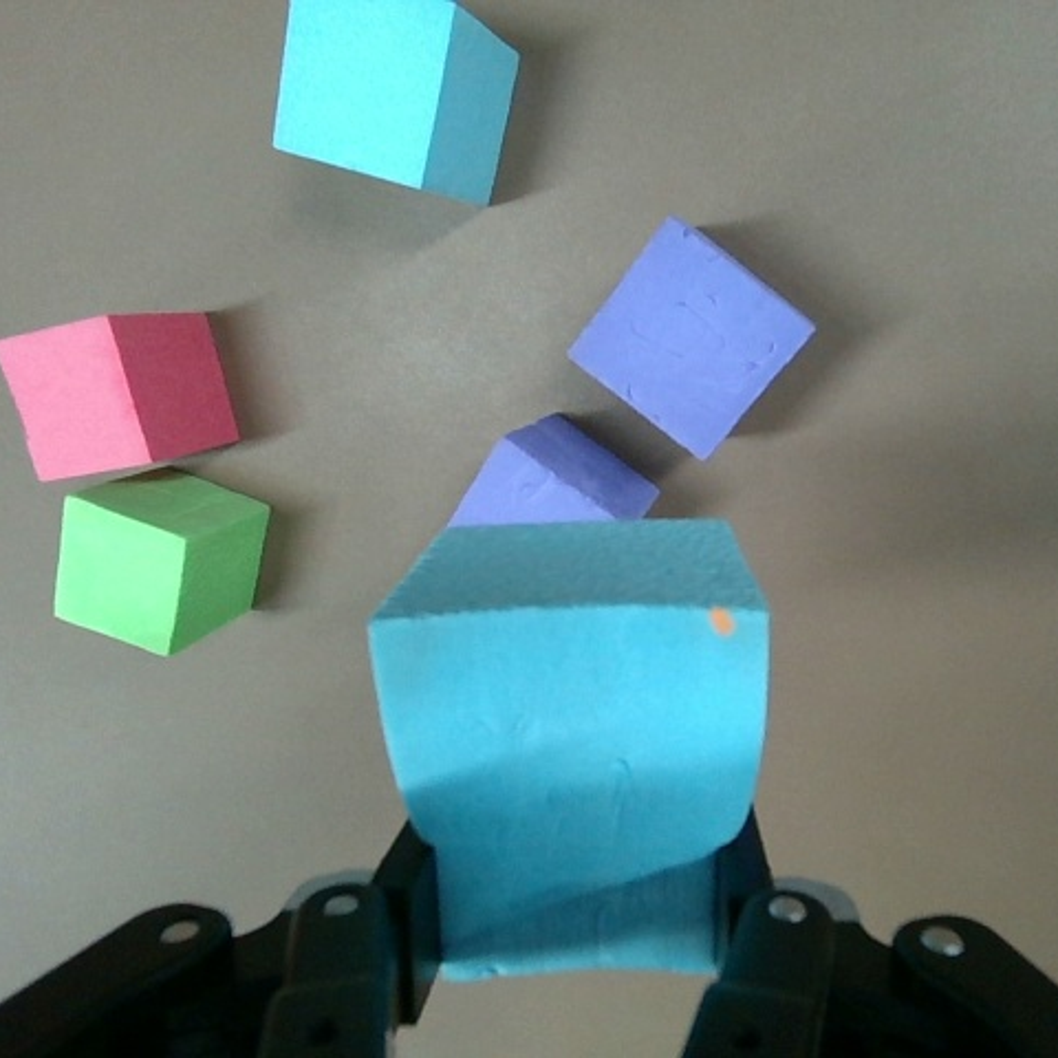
Question: If the camera were focused on the light blue foam cube located at (x=395, y=87), would switching to the light blue block located at (x=571, y=673) mean focusing farther away?
Answer: no

Question: For someone looking through this camera's viewfinder, is the purple cube located at (x=693, y=336) on their left or right?
Answer: right

Question: Suppose something hits the light blue block located at (x=571, y=673) on the side opposite the light blue foam cube located at (x=395, y=87). Does the light blue block located at (x=571, y=673) move left or right in the image?
Answer: left

Question: With +z pointing forward from the camera, does the purple cube located at (x=693, y=336) have the lesser z coordinate compared with the light blue block located at (x=571, y=673)?
Answer: no

